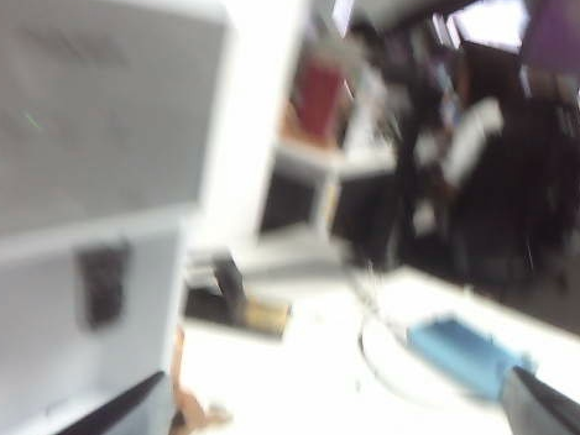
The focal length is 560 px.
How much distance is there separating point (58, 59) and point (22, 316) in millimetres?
170

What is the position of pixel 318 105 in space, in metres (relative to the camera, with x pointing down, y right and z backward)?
(-0.338, 0.087, -1.714)

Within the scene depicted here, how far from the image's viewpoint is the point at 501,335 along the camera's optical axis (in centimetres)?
85.6

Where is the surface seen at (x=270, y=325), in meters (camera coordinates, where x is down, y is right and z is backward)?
(0.144, -0.026, -0.746)

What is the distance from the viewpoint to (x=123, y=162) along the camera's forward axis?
0.369m

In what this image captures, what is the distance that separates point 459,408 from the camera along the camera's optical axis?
2.146 ft

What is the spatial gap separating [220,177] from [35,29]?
1.746ft

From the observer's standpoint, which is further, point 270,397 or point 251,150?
point 251,150

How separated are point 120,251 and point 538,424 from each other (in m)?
0.348

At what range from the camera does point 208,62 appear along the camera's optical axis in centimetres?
39.6

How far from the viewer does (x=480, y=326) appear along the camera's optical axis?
0.862 m

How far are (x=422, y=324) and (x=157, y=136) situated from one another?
0.549 metres

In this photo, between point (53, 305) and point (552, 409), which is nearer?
point (552, 409)

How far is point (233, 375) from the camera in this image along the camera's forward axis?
2.110 ft

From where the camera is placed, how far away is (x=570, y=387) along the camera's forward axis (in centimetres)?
75.2

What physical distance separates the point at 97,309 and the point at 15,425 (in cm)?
10.5

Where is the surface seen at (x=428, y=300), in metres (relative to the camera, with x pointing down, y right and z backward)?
(0.139, 0.231, -0.916)

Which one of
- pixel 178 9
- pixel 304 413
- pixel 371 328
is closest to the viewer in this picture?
pixel 178 9

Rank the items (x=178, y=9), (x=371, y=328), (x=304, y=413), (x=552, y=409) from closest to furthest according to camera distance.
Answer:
(x=552, y=409) → (x=178, y=9) → (x=304, y=413) → (x=371, y=328)

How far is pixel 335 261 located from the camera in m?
0.997

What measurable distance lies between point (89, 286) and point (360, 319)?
0.483m

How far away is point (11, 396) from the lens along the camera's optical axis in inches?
16.12
